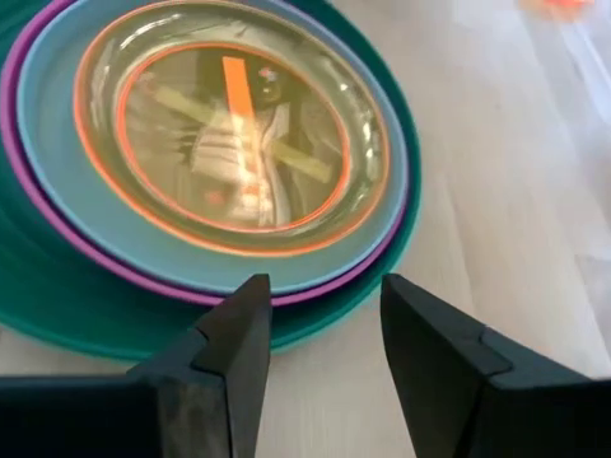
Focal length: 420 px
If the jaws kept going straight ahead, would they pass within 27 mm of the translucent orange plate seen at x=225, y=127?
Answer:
no
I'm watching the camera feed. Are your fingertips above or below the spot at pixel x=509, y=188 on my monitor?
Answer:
below
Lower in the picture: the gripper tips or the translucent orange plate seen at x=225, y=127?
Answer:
the gripper tips
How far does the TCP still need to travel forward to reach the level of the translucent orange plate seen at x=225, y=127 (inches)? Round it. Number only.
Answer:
5
